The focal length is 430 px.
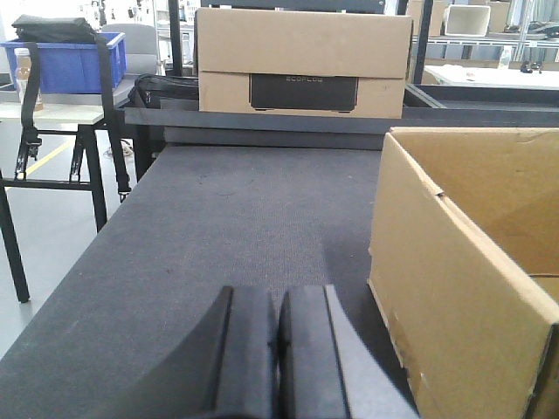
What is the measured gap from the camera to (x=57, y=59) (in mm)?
1335

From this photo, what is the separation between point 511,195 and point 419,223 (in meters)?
0.22

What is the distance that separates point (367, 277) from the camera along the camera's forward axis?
55.5cm

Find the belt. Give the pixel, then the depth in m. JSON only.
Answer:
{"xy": [245, 219], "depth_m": 0.688}

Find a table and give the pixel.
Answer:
(61, 113)

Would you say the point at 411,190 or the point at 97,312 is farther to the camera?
the point at 97,312

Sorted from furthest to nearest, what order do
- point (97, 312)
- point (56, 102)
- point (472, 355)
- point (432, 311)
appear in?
1. point (56, 102)
2. point (97, 312)
3. point (432, 311)
4. point (472, 355)

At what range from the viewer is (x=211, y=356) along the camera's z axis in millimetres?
75

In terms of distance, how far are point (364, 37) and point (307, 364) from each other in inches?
36.74

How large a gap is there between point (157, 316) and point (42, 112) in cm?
107.7

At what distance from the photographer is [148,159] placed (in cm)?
110.2

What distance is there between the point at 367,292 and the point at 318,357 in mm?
470

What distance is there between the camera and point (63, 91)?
1375mm

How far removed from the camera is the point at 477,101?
1.21 metres

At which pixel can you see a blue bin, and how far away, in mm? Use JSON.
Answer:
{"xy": [65, 61], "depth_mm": 1343}

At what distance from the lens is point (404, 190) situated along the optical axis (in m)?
0.39

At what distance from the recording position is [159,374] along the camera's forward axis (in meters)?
0.07

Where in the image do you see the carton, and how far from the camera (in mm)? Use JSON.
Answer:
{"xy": [472, 289], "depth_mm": 267}

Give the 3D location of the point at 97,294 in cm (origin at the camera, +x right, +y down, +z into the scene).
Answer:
(-20.3, 12.3, 51.2)

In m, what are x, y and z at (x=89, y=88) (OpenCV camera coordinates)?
(-0.576, -0.324, 1.392)

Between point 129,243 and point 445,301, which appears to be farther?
point 129,243
